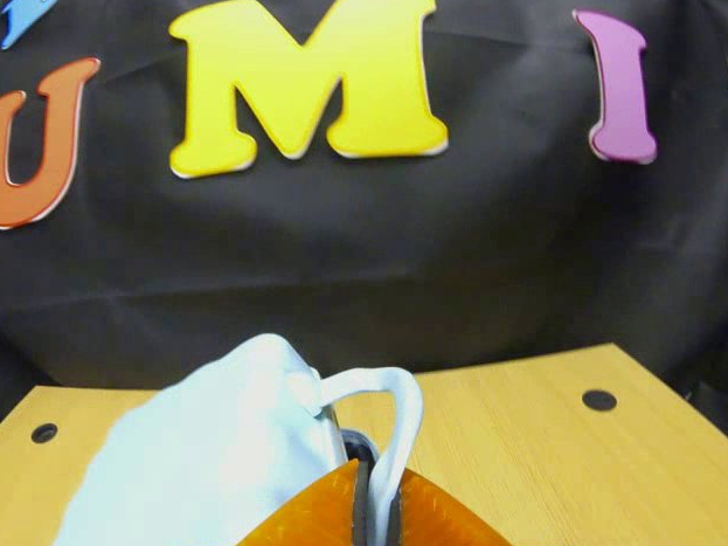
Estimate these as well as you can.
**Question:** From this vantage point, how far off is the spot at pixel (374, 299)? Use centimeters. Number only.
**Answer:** 47.7

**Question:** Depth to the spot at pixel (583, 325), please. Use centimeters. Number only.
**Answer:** 51.7

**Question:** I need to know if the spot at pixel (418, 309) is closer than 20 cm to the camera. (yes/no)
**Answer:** no

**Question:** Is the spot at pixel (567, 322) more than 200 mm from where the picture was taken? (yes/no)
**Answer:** yes

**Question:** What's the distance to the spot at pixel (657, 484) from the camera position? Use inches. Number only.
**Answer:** 9.5

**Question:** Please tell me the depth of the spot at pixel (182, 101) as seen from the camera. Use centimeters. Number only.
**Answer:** 37.7

